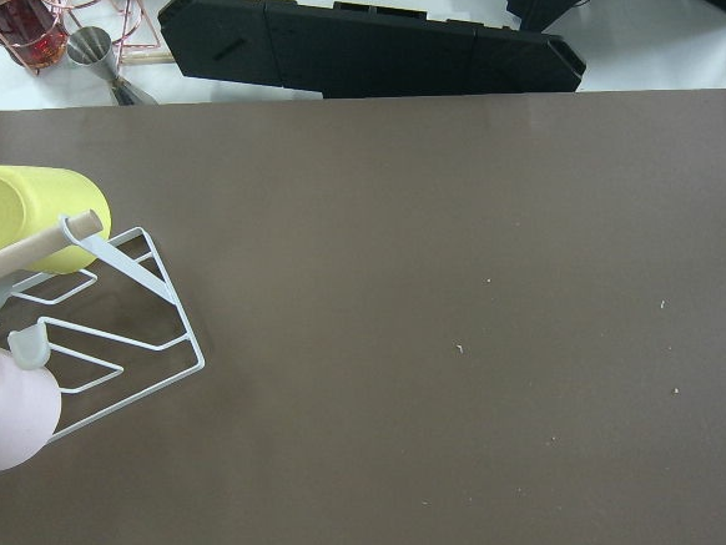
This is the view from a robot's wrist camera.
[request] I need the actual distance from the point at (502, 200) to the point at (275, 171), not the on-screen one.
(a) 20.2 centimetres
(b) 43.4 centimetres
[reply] (a)
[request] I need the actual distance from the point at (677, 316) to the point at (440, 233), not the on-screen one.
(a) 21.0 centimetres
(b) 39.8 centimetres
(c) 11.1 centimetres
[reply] (a)
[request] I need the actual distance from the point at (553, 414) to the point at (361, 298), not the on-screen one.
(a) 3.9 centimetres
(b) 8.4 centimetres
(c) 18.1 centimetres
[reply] (c)
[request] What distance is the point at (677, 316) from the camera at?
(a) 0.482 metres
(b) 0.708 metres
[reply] (a)
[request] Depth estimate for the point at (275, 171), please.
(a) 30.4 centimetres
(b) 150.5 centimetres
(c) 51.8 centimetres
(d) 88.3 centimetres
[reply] (c)
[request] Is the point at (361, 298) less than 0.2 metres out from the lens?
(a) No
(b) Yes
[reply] (a)
